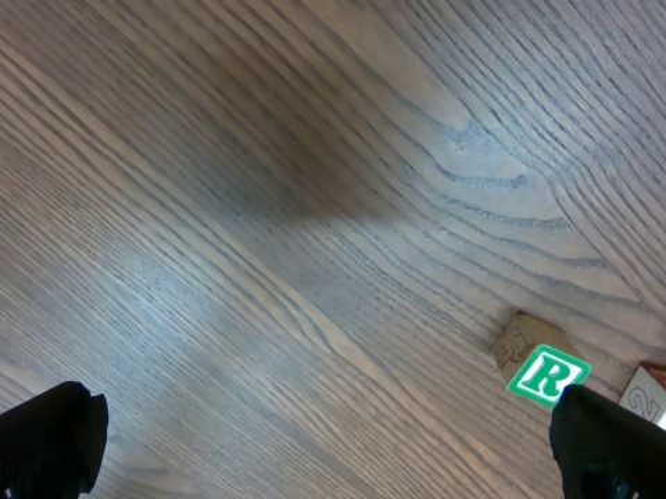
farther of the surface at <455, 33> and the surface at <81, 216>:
the surface at <81, 216>
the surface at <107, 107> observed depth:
8.3 inches
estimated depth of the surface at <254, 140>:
8.4 inches
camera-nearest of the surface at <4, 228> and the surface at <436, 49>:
the surface at <436, 49>
